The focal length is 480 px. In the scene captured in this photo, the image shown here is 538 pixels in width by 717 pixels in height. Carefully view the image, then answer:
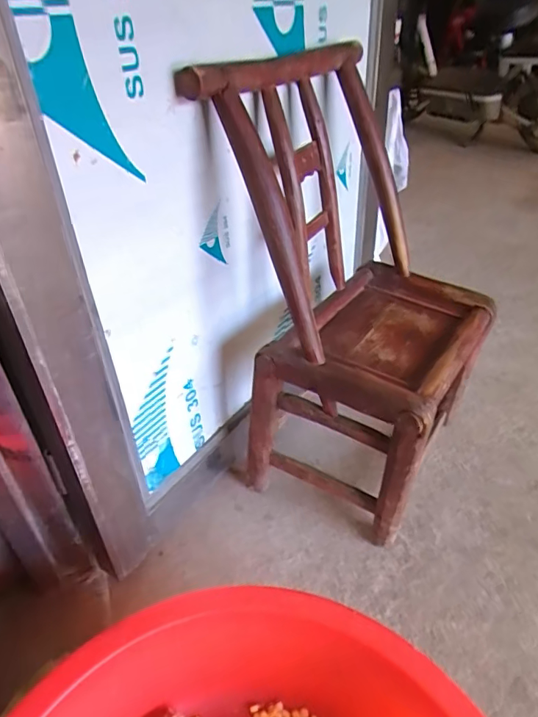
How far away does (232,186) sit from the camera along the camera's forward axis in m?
0.67

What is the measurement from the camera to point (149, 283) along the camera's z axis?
0.60 metres

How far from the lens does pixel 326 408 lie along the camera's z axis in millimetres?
697

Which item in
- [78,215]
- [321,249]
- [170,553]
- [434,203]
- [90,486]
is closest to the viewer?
[78,215]

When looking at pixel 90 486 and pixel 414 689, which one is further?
pixel 90 486

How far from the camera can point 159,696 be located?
21.74 inches

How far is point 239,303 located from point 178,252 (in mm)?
181

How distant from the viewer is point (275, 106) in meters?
0.64

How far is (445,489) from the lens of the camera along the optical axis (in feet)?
2.74

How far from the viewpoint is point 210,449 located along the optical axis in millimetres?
812

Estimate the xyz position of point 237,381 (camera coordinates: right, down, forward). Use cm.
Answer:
(-5.5, 4.0, 82.8)

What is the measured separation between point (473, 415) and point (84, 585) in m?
0.77

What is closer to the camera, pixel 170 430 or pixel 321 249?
pixel 170 430

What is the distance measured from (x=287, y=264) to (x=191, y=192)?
14.9cm

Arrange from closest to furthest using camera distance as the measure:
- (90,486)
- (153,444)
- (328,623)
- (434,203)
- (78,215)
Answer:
(78,215) < (328,623) < (90,486) < (153,444) < (434,203)

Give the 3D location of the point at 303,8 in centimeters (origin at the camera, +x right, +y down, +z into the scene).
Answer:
(4.9, -50.3, 69.2)

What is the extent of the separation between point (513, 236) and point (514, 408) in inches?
34.25

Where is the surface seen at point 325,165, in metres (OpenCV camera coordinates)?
(0.084, -0.290, 0.724)

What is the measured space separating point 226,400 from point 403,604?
0.41 metres

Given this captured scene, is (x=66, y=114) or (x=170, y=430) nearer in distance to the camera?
(x=66, y=114)

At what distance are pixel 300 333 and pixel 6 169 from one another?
1.241 feet

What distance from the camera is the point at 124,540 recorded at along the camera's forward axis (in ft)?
2.26

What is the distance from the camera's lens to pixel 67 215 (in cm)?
46.5
